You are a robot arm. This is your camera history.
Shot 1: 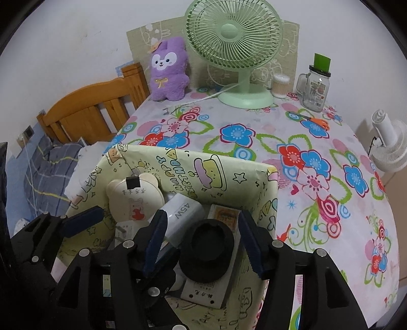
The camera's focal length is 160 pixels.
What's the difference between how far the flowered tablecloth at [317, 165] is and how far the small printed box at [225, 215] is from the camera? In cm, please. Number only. 6.4
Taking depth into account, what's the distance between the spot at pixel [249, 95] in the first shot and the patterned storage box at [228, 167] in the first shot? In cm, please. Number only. 34.4
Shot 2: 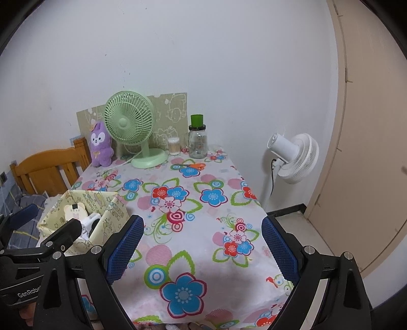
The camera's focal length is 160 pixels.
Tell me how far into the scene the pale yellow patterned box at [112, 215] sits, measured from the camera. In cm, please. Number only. 28.5
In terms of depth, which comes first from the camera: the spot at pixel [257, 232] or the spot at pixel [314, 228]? spot at pixel [257, 232]
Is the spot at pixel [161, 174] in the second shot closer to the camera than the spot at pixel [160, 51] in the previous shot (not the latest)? no
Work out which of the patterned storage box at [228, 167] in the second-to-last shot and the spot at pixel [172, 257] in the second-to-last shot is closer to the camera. spot at pixel [172, 257] in the second-to-last shot
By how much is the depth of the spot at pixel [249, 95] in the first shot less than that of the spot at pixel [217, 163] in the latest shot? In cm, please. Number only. 25.0
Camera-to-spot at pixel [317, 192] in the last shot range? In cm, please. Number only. 107.3
